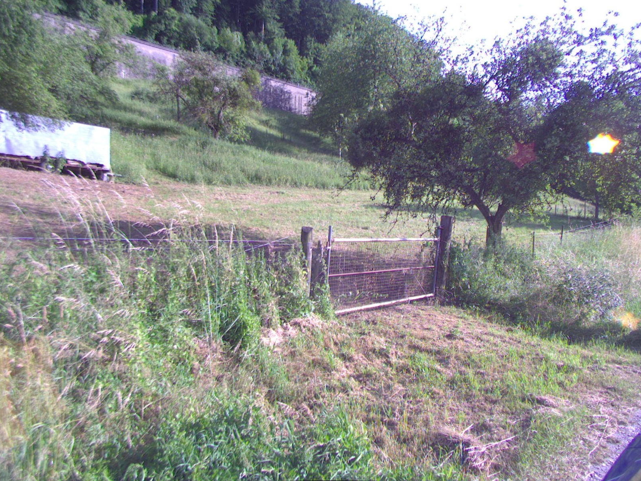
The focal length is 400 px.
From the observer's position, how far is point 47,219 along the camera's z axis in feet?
35.0

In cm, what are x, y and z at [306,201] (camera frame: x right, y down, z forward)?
(-80, -216, 2319)

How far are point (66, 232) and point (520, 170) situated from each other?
37.0 ft

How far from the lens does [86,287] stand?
3862mm

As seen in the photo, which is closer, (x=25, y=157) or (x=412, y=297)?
(x=412, y=297)

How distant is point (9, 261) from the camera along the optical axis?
695 cm

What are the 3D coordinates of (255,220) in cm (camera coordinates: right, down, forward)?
(-261, -80, 1619)

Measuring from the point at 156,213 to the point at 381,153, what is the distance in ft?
26.9

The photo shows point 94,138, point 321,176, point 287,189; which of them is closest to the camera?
point 94,138

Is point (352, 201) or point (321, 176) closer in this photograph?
point (352, 201)

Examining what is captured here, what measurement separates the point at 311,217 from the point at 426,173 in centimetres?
885

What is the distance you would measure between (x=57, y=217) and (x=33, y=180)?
6478 millimetres

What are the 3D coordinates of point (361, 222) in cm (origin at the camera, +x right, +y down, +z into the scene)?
(197, -81, 1884)

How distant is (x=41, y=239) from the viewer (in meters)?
8.75

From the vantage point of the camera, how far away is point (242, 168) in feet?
92.3

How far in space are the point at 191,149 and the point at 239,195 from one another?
8.31m

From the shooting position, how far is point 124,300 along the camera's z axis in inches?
172

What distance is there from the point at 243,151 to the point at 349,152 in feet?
66.5

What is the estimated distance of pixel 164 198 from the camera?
60.1 feet

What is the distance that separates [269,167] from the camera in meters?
28.4

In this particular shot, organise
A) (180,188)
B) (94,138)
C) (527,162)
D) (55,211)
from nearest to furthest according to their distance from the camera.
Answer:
(527,162)
(55,211)
(94,138)
(180,188)

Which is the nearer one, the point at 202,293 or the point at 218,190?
the point at 202,293

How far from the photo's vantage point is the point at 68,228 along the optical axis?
33.8ft
